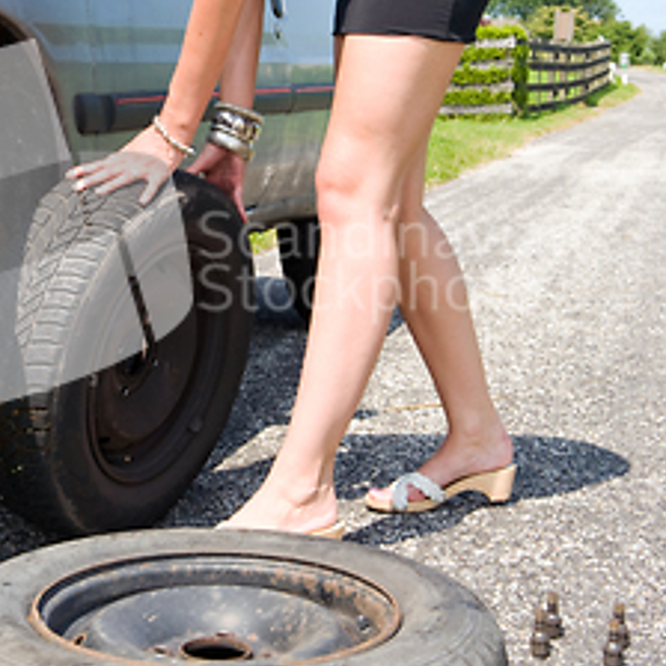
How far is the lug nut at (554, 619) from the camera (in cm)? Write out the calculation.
Opposite edges: (548, 592), (555, 638)
Real span ≈ 8.0 cm
Span in the image = √((555 - 548)² + (638 - 592)²) = 47 px
Focal length ≈ 1210 px
Depth = focal length · real span / span in the image = 1210 · 8.0 / 47 = 206.0 cm
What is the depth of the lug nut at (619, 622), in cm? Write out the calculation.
Opposite edges: (621, 601), (621, 647)
Real span ≈ 7.8 cm
Span in the image = 647 - 601 = 46 px
Depth = focal length · real span / span in the image = 1210 · 7.8 / 46 = 205.2 cm
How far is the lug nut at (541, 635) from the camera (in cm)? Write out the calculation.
Opposite edges: (540, 605), (540, 659)
Real span ≈ 8.9 cm
Span in the image = 659 - 605 = 54 px
Depth = focal length · real span / span in the image = 1210 · 8.9 / 54 = 199.4 cm
